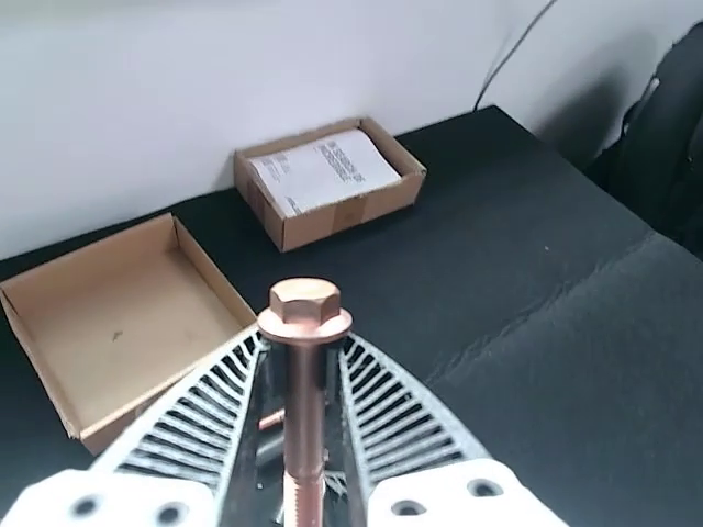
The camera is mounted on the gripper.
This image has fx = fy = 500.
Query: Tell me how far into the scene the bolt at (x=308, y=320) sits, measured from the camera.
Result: Maybe 11.2 centimetres.
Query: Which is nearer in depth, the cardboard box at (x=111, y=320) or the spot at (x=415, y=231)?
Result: That would be the cardboard box at (x=111, y=320).
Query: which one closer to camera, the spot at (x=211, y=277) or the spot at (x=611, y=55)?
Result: The spot at (x=211, y=277), by the look of it.
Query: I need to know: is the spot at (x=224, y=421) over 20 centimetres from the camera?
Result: nope
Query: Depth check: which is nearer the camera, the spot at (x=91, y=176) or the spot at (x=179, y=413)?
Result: The spot at (x=179, y=413) is closest.
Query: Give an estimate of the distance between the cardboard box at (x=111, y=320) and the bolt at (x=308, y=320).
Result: Around 38.9 centimetres.
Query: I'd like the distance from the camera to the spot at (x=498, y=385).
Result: 46.1 centimetres, roughly.
